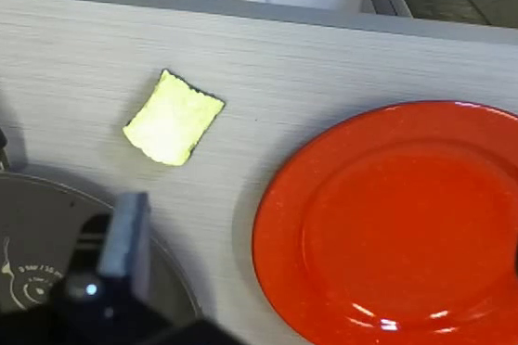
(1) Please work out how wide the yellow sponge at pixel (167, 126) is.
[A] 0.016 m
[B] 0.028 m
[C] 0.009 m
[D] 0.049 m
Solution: D
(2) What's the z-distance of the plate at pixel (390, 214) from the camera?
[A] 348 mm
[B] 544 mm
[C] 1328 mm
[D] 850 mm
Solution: B
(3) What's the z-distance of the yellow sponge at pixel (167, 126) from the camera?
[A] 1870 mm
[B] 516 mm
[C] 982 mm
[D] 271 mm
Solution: B
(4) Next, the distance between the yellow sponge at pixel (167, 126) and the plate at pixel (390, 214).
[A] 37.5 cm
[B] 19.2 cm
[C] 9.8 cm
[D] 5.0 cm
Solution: B
